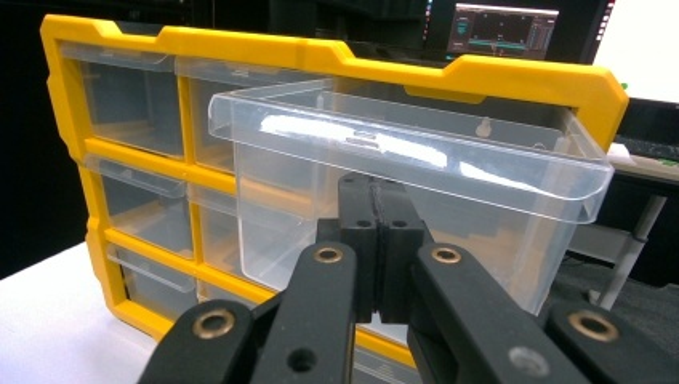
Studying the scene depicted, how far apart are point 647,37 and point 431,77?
1416 mm

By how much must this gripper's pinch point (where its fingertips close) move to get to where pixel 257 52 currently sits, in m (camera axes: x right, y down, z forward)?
(-0.057, -0.092, 0.094)

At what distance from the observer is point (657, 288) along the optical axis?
65.59 inches

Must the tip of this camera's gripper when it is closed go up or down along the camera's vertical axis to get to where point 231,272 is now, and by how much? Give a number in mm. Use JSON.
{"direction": "down", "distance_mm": 61}

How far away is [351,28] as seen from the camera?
206.7cm

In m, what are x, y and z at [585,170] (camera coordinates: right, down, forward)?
(0.057, -0.005, 0.079)

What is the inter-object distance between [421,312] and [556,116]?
0.447 ft

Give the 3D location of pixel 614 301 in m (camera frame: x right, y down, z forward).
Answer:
(1.157, 0.456, 1.444)

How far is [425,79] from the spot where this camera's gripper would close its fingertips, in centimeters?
9.1

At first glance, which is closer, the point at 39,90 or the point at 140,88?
the point at 140,88

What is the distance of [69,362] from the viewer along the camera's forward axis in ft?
1.133

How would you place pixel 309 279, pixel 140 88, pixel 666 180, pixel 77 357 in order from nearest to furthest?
pixel 309 279
pixel 140 88
pixel 77 357
pixel 666 180

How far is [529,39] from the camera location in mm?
1236

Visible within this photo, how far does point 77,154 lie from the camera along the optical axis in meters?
0.315

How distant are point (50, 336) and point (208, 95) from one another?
1.098 feet

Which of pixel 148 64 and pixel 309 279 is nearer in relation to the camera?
pixel 309 279

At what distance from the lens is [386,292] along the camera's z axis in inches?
3.45

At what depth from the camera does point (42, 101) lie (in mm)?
1124

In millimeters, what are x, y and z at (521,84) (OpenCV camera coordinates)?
(81, -48, 153)

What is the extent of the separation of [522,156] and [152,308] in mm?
404

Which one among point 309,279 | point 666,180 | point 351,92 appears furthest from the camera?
point 666,180

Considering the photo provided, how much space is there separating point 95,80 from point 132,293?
227 millimetres

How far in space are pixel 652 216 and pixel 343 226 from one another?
1.679 meters

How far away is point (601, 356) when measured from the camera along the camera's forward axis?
52 millimetres

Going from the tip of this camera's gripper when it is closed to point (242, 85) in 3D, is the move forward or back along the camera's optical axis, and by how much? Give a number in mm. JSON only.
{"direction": "forward", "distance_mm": 104}

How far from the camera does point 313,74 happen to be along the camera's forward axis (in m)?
0.198

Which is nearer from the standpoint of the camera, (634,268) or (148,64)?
(148,64)
